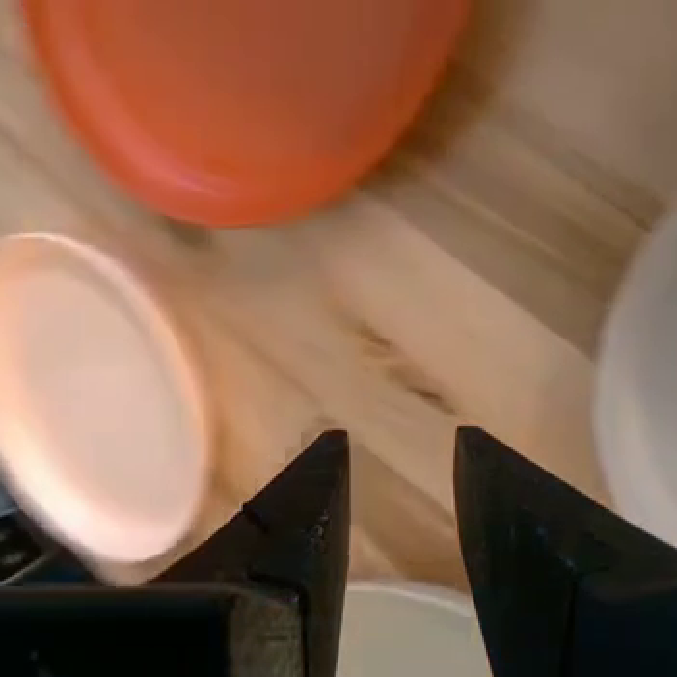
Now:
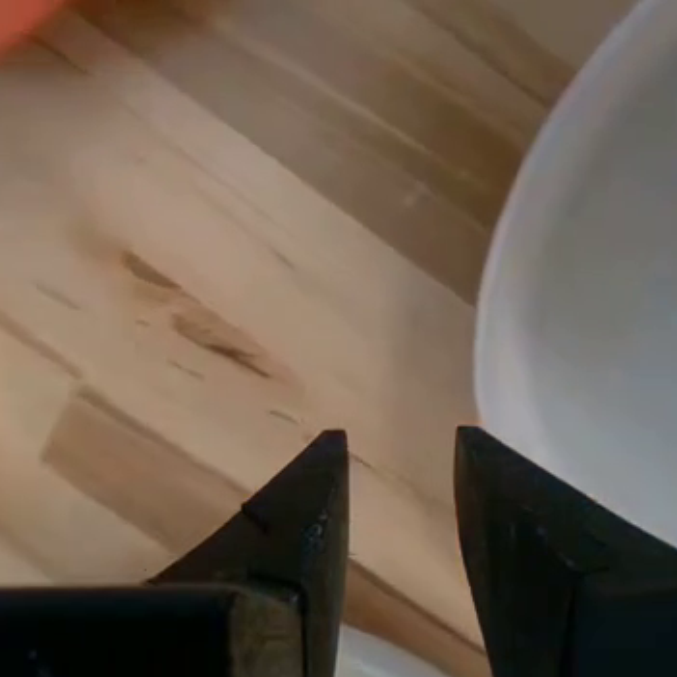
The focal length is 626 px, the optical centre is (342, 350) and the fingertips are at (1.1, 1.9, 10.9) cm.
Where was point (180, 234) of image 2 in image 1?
[398, 312]
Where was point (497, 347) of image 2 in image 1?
[616, 394]
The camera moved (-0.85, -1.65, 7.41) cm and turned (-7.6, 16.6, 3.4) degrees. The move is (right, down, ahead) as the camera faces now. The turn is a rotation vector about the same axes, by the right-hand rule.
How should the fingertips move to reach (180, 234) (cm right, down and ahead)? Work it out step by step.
In image 1: (398, 312)
Lens distortion: small
Corrected for the turn = (398, 312) rotated by (7.6, -16.6, -3.4) degrees = (209, 228)
Shift in x = 209 - 180 = 29 px
Pixels from centre = 209 - 342 = -133 px
Depth = (focal length * move right - pixels from centre * move ahead) / shift = (626 * (-0.85) - (-133) * 7.41) / 29 = (-532.1 - (-985.53)) / 29 = 453.43 / 29 = 15.6 cm
Right of the camera = (x - centre x) * depth / focal length = (180 - 342) * 15.6 / 626 = -4.0 cm
Down from the camera = (y - centre y) * depth / focal length = (234 - 350) * 15.6 / 626 = -2.9 cm
Offset = (right, down, depth) - fingertips = (-4.0, -2.9, 15.6) - (1.1, 1.9, 10.9) = (-5.1, -4.8, 4.7) cm
Would the fingertips close on that exact spot? no
